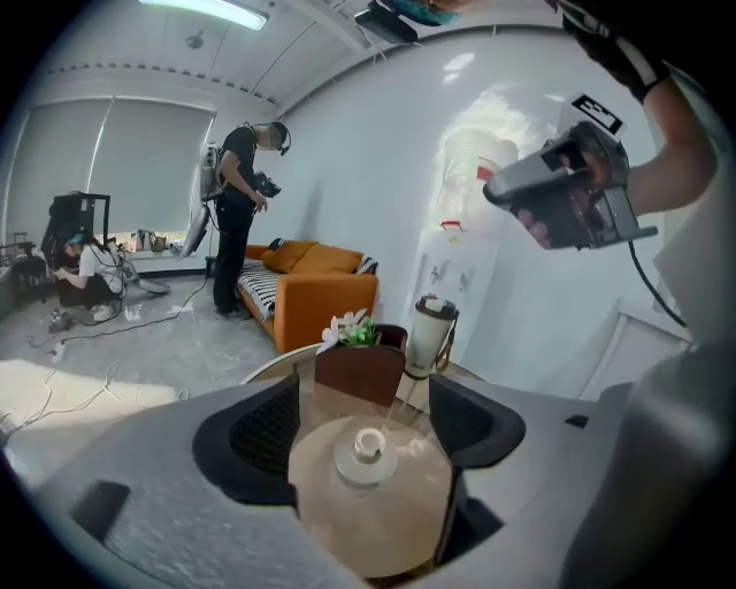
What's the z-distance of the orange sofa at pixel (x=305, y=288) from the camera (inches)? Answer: 30.3 in.
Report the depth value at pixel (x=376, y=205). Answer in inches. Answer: 45.8 in.
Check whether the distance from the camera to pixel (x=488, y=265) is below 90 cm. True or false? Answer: True.
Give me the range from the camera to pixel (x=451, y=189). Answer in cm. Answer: 62.0 cm.
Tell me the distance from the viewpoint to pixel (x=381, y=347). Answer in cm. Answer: 26.8 cm.
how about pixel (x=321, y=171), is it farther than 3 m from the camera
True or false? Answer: False.
